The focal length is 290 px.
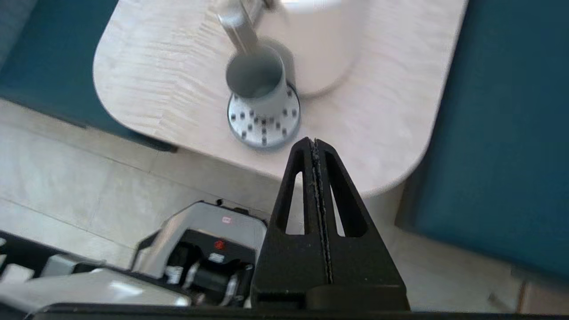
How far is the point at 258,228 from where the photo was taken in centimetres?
98.8

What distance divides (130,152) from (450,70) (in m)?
1.337

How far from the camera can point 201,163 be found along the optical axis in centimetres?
128.4

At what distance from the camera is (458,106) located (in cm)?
78.6

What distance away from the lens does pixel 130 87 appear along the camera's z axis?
21.26 inches

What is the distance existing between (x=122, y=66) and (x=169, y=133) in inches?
6.83

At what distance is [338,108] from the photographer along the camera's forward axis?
49.9cm

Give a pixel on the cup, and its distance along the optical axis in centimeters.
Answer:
(260,82), 38.3 centimeters

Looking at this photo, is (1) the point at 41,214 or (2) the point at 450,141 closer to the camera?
(2) the point at 450,141

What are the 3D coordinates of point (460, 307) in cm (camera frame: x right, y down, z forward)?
(68.3, 57.4, 110.6)

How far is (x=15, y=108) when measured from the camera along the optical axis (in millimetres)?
1429

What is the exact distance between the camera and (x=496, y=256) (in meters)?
0.728

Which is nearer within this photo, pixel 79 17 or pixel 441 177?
pixel 441 177

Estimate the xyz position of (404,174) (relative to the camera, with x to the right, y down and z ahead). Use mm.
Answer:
(196, 21, 470)

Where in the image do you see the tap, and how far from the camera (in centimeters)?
(237,30), 26.0 centimeters

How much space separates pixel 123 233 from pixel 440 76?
136.0 cm

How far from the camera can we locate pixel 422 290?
1136mm

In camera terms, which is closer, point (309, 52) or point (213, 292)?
point (309, 52)

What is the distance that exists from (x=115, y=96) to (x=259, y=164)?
0.312m
